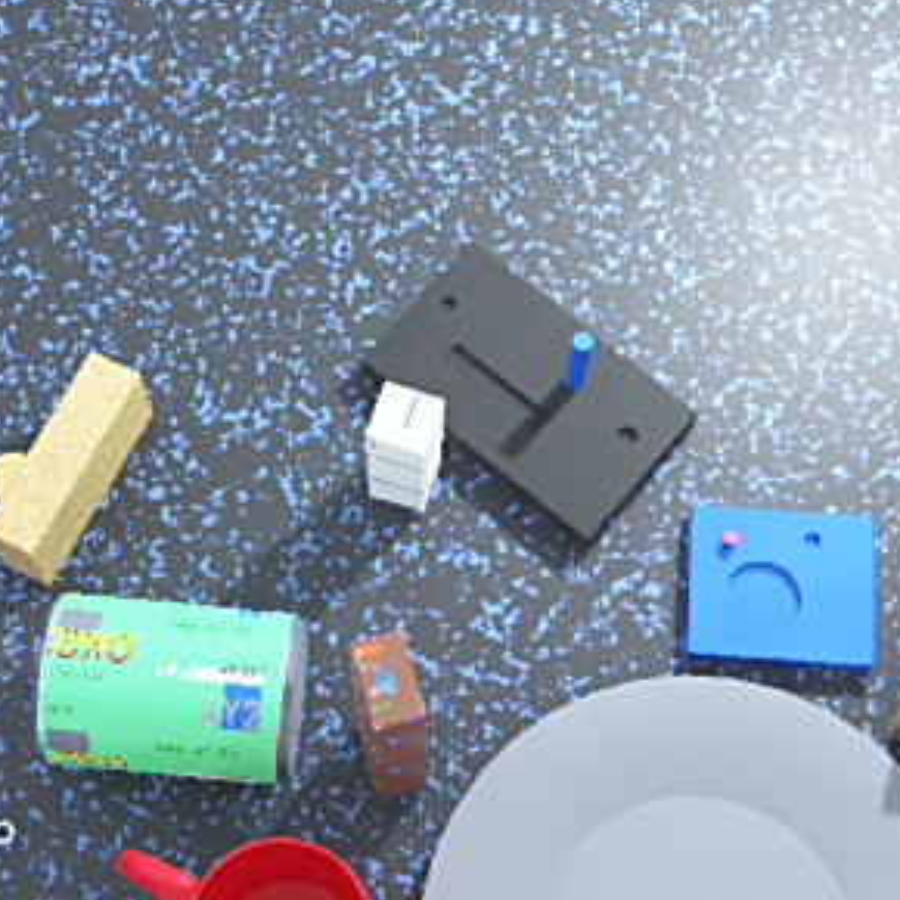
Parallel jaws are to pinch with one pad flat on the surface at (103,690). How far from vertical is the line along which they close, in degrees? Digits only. 18
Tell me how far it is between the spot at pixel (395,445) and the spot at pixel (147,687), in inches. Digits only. 5.8
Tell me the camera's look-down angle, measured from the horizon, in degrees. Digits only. 69
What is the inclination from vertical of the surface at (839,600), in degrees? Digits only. 90
